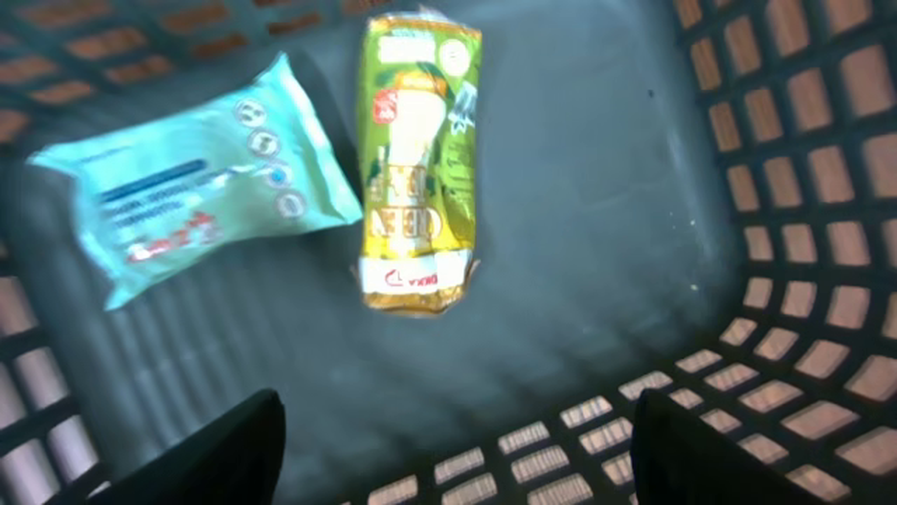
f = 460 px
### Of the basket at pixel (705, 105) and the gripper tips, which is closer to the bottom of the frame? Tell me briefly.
The gripper tips are closer to the bottom edge than the basket at pixel (705, 105).

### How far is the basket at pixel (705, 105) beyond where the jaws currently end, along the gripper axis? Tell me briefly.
About 0.196 metres, forward only.

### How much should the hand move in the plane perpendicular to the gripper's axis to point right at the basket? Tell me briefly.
Approximately 0.145 metres right and 0.035 metres up.

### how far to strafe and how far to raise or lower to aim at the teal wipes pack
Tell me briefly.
Shift it 0.107 metres left and 0.012 metres up.

